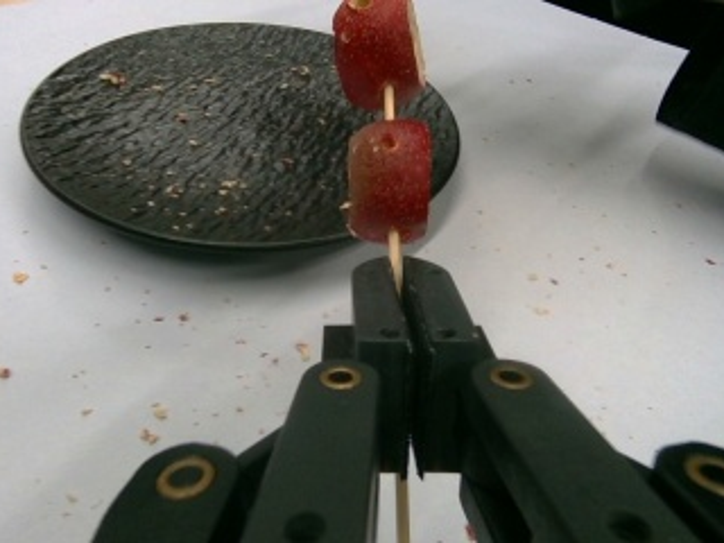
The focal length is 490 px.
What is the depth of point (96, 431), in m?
0.149
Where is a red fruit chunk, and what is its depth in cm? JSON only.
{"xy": [390, 148], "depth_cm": 9.7}
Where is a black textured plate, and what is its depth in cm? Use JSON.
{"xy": [188, 127], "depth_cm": 25.0}
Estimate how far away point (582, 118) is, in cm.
32.6
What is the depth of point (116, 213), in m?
0.182
